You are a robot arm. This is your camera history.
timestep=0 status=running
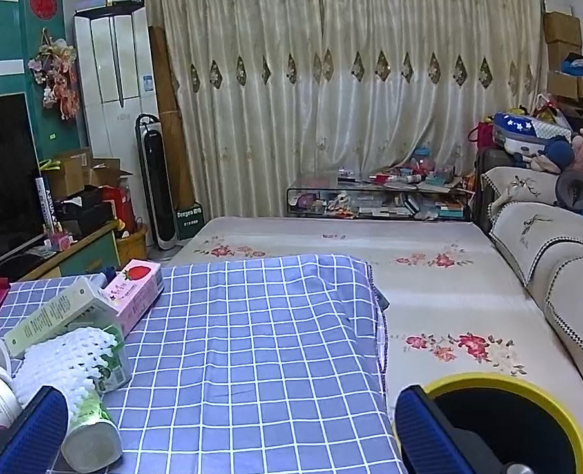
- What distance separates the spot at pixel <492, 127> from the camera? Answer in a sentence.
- Relative to the camera, the spot at pixel <492, 127> sits at a depth of 7.7 ft.
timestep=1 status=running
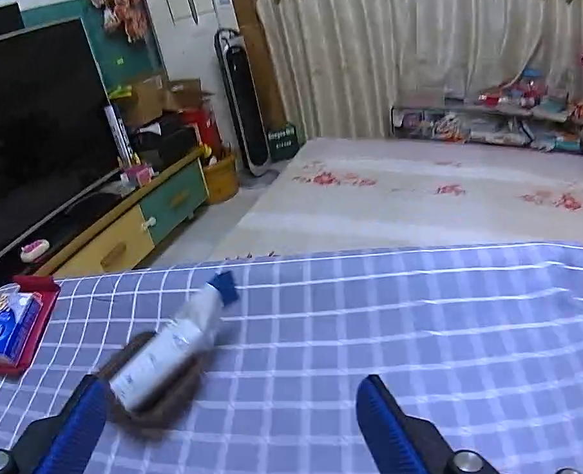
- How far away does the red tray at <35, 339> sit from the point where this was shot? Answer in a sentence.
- The distance between the lens and the red tray at <35, 339> is 1.1 ft.
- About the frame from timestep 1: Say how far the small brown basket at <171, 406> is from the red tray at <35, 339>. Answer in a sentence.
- The actual distance between the small brown basket at <171, 406> and the red tray at <35, 339> is close to 0.6 ft.
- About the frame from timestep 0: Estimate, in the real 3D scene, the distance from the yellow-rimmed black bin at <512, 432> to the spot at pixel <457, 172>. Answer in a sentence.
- The yellow-rimmed black bin at <512, 432> and the spot at pixel <457, 172> sit about 8.5 ft from each other.
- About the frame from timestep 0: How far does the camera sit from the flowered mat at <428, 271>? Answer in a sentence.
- The distance from the camera to the flowered mat at <428, 271> is 5.8 ft.
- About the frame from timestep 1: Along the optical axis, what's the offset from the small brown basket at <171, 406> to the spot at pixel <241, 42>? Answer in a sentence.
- The spot at pixel <241, 42> sits deeper in the scene than the small brown basket at <171, 406>, by 6.0 ft.
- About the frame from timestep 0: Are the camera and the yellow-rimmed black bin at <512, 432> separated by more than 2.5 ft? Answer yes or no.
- no
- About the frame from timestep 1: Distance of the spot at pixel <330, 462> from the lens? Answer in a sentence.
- From the lens, the spot at pixel <330, 462> is about 0.7 ft away.
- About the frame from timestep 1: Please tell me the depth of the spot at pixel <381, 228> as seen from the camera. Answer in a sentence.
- The estimated depth of the spot at pixel <381, 228> from the camera is 4.7 ft.
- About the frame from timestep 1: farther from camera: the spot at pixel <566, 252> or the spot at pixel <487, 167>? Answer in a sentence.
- Between the spot at pixel <487, 167> and the spot at pixel <566, 252>, the one that lies farther from the camera is the spot at pixel <487, 167>.
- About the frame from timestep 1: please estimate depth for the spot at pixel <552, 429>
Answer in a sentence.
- The estimated depth of the spot at pixel <552, 429> from the camera is 0.6 ft.
